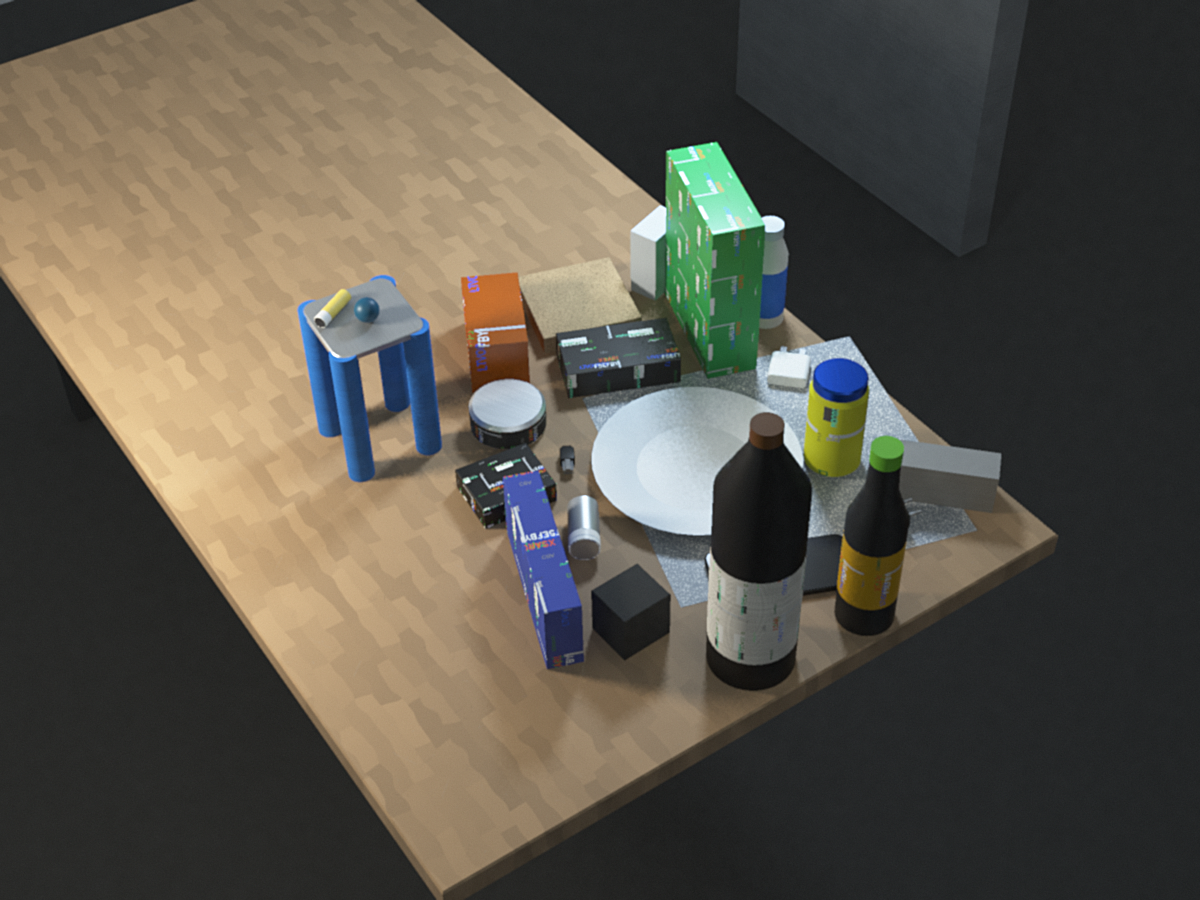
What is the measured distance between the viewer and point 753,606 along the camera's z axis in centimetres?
158.5

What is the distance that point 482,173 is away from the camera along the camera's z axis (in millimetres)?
2287

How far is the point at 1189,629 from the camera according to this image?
284.7 cm

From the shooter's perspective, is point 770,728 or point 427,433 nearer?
point 427,433

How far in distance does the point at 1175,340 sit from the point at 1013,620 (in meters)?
0.82

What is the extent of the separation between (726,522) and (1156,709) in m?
1.47

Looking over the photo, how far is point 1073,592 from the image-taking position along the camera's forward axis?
2.91 meters

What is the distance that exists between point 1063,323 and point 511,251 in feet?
5.25

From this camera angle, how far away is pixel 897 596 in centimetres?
170.3

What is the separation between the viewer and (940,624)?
2863 millimetres

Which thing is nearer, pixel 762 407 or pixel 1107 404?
pixel 762 407

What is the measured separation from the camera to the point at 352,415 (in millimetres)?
1812

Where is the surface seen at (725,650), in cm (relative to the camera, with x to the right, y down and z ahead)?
(11.8, 18.9, 164.4)

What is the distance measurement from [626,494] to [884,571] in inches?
12.45

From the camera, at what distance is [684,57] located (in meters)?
4.12

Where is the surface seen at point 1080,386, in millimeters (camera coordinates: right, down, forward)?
(903, -119, 3272)

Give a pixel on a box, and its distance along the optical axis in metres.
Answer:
[649,255], 2.051 metres

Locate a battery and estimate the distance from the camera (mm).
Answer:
(332,308), 1799 mm

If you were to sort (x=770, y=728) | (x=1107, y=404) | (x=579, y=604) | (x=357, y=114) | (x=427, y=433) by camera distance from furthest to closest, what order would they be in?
(x=1107, y=404) → (x=770, y=728) → (x=357, y=114) → (x=427, y=433) → (x=579, y=604)
